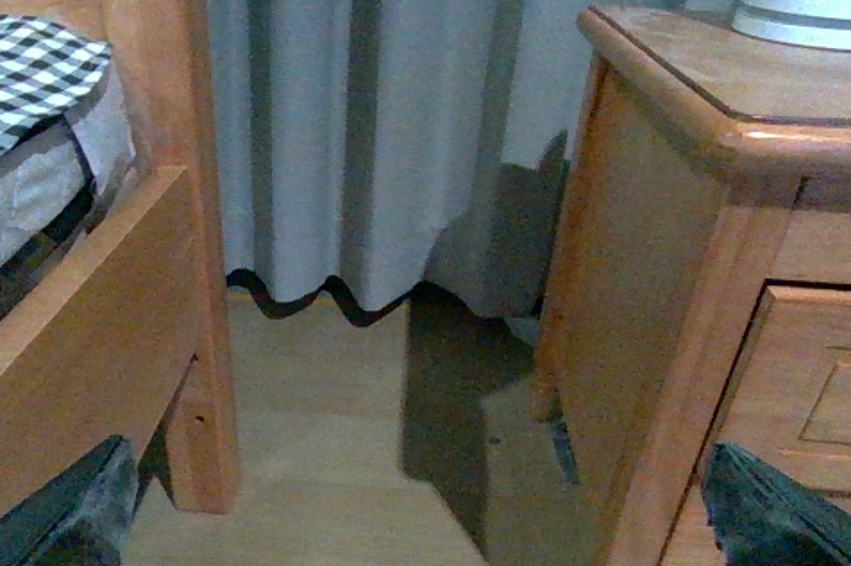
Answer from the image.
the drawer at pixel (828, 404) forward distance from tips along the gripper's axis = 260mm
lateral gap from the gripper to the drawer at pixel (828, 404) = Right by 274mm
